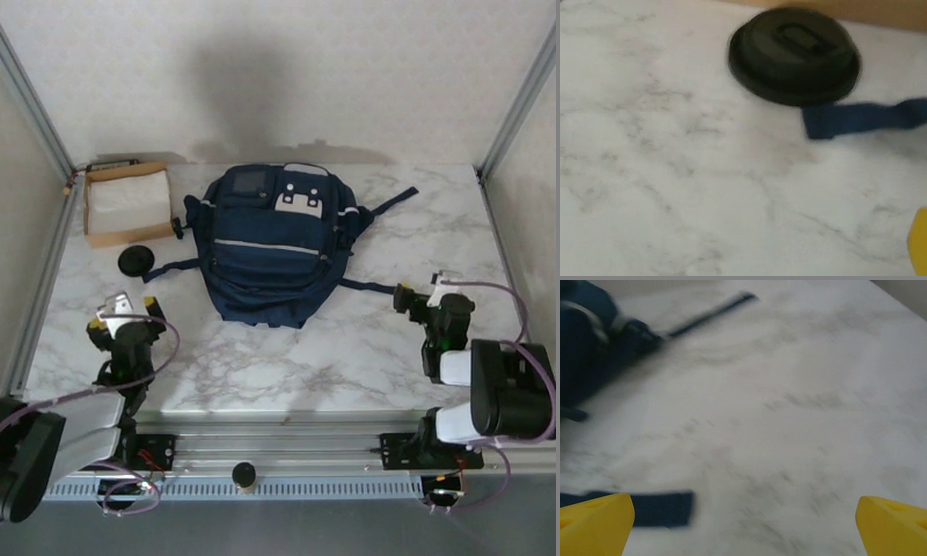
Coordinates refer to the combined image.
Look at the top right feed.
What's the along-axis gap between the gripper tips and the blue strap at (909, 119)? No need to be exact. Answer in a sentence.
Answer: The blue strap at (909, 119) is 11 cm ahead.
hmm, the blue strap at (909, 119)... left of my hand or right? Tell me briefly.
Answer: Right, no doubt.
